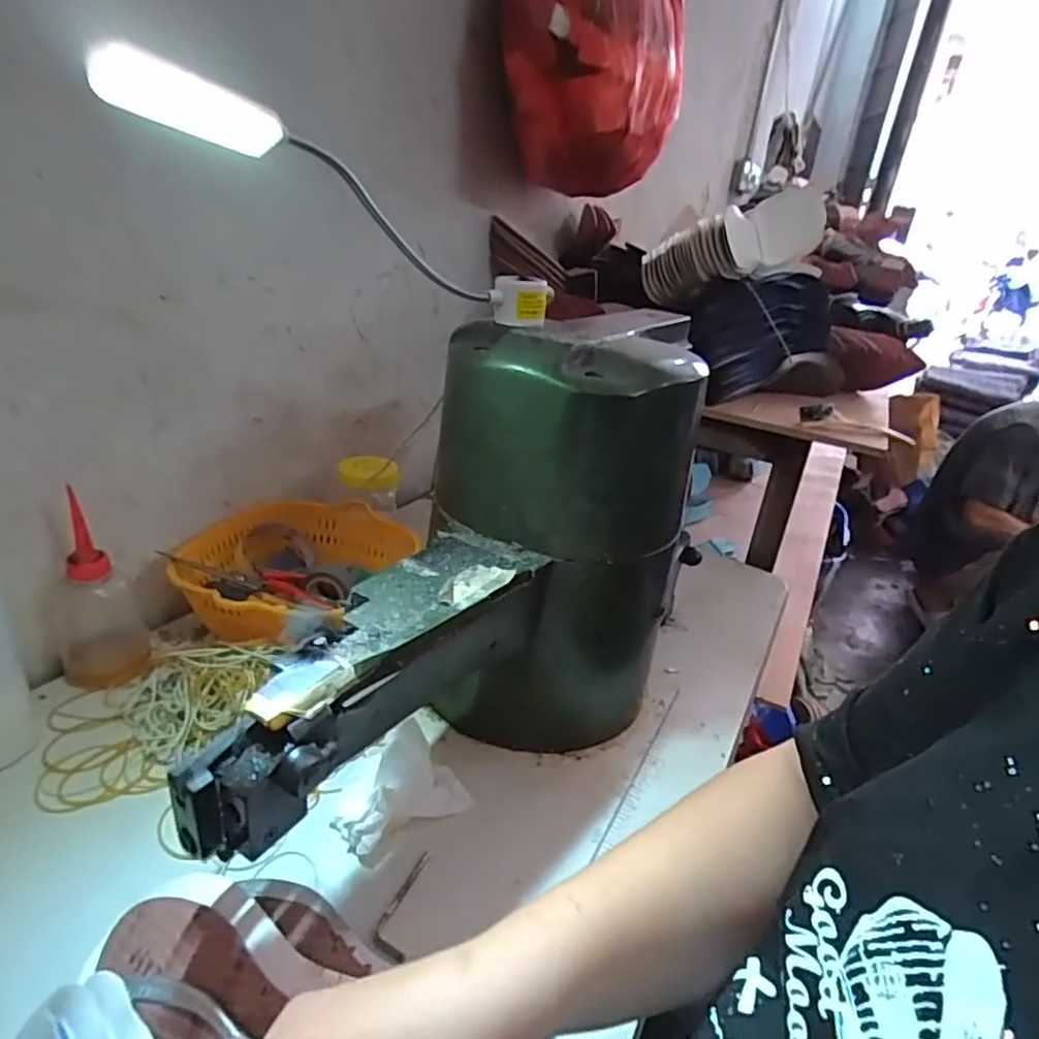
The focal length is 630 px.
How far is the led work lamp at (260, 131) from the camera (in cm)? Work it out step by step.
Endpoints: (89, 51), (547, 307)
True size ≈ 31.8 cm
Size in the image = √((547 − 89)² + (307 − 51)²) = 525 px
Distance from the camera = focal length × true size / size in the image = 630 × 31.8 / 525 = 38.2 cm
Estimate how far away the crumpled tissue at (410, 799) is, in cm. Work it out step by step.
Endpoints: (342, 839), (447, 767)
True size ≈ 9.5 cm
Size in the image = √((447 − 342)² + (839 − 767)²) = 127 px
Distance from the camera = focal length × true size / size in the image = 630 × 9.5 / 127 = 47.1 cm
